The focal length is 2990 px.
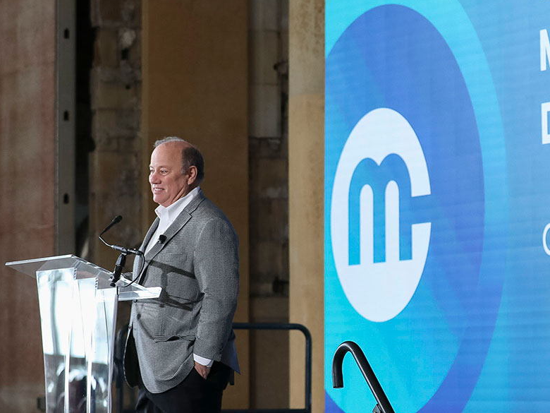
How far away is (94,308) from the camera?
11.3 meters

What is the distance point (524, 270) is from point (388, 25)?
277 cm

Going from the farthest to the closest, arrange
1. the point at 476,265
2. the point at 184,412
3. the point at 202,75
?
the point at 202,75 → the point at 476,265 → the point at 184,412

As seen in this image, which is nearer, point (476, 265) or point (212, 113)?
point (476, 265)

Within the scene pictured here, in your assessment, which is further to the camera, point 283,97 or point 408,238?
point 283,97

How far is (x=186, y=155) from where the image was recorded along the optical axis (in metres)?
11.9

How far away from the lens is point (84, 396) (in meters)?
11.4

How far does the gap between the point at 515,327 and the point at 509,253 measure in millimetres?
438

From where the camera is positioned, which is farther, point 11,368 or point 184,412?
point 11,368

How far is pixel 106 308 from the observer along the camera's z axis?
1134 centimetres

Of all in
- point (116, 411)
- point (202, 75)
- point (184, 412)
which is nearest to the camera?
point (184, 412)

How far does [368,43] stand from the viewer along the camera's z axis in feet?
60.2

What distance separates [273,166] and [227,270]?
16.2 meters

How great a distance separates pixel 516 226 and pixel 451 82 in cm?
135

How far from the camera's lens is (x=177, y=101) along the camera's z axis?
27.1m

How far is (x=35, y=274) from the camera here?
1218 cm

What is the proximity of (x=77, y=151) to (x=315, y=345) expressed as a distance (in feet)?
23.8

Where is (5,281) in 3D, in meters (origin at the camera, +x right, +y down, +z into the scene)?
(-2.66, 0.74, 29.74)

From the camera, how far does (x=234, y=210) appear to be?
1072 inches

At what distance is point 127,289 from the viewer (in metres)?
11.6

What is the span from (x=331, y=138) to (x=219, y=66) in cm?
870

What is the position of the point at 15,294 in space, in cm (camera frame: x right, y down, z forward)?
(-254, 86, 2941)

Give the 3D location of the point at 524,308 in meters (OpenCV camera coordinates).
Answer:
(1.31, 0.54, 15.66)
